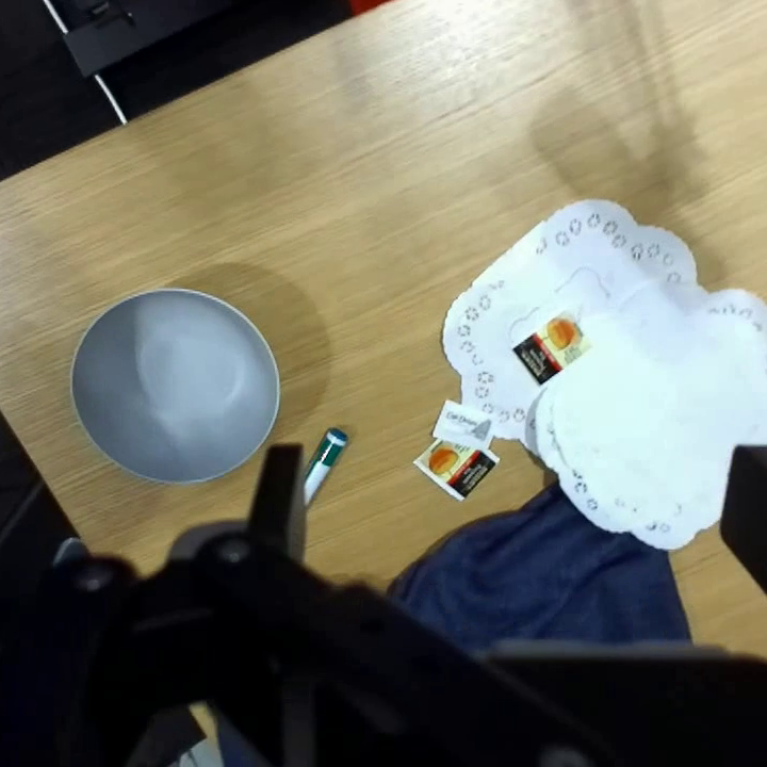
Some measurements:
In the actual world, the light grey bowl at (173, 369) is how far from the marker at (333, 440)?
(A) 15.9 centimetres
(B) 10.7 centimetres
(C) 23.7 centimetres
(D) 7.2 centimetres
A
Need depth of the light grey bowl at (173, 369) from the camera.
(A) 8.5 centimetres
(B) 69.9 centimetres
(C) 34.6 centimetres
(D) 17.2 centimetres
B
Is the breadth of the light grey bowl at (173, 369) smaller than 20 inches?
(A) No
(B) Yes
B
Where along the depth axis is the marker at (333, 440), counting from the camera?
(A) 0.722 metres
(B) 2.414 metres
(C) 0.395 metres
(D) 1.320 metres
A
